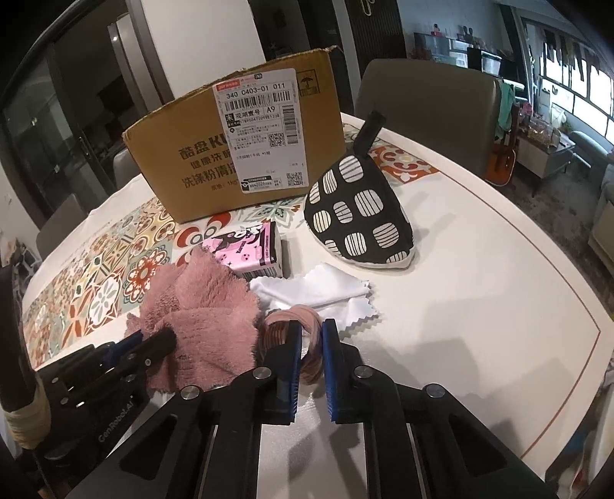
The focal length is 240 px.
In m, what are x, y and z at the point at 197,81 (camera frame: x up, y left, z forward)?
(1.065, 0.659, 0.947)

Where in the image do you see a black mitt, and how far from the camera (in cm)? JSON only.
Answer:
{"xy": [356, 214], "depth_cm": 15.4}

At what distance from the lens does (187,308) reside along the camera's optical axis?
0.15 meters

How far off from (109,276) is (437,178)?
0.46 metres

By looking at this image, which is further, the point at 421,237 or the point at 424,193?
the point at 424,193

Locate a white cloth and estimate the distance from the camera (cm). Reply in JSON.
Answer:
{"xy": [318, 288], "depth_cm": 16.5}

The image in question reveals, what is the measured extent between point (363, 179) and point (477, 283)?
115mm

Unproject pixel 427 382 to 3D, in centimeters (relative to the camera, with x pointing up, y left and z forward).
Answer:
(-7.0, -6.9, 11.5)

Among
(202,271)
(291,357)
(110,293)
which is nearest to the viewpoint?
(291,357)

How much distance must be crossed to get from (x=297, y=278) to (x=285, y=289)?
15mm

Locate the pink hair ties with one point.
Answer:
(311,318)

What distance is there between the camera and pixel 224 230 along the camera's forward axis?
248 millimetres

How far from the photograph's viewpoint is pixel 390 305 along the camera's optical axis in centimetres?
15.4

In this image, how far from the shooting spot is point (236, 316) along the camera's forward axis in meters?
0.14

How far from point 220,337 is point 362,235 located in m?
0.11

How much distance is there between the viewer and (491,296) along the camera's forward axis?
0.449 feet

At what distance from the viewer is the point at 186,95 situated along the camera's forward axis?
0.15 m

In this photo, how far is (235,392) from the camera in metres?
0.07

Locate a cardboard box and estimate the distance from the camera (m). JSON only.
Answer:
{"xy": [230, 153], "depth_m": 0.205}

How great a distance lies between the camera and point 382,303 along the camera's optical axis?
15.6cm

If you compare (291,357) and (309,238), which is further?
(309,238)
